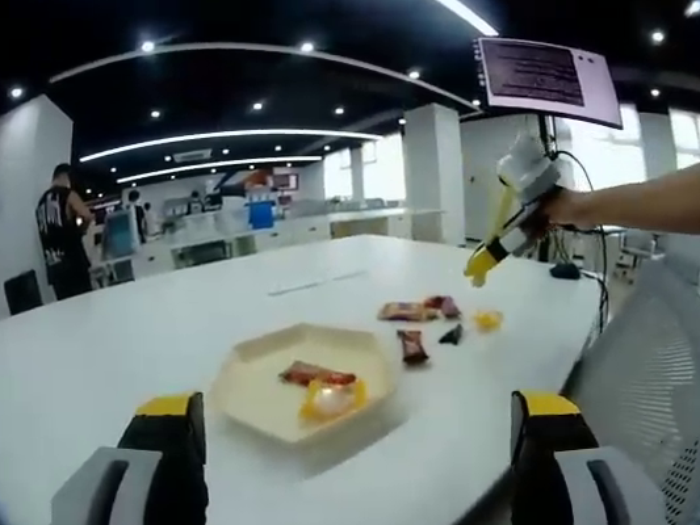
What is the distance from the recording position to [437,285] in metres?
0.61

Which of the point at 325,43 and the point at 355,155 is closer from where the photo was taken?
the point at 325,43

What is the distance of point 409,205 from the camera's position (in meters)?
4.59

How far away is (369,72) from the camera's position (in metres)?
3.11

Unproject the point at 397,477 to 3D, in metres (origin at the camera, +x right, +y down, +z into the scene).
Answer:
(0.036, 0.167, 0.167)

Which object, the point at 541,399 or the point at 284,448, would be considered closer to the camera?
the point at 541,399

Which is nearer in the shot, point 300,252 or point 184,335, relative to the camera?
point 184,335

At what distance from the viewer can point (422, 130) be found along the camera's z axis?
4.05 meters

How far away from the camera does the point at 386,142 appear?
5037mm

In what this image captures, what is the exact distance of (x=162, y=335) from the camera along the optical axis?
432 mm

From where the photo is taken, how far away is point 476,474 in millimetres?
155

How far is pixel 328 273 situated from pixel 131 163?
254.23 inches

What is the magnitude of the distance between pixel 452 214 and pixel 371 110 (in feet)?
7.66

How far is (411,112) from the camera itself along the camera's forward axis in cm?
413.3

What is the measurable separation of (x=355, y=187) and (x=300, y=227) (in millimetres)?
2998

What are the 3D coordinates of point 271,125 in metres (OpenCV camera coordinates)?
(-1.470, -2.559, 4.590)

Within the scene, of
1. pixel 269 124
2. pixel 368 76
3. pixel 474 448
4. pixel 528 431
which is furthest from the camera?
pixel 269 124

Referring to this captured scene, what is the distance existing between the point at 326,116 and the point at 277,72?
1.75 meters

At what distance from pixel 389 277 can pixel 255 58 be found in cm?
319.8

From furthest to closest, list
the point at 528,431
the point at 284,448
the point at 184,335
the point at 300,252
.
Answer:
1. the point at 300,252
2. the point at 184,335
3. the point at 284,448
4. the point at 528,431

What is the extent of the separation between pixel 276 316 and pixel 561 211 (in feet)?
1.61

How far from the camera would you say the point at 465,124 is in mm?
4505

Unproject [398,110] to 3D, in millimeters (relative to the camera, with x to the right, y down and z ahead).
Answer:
(861, -2760, 4466)
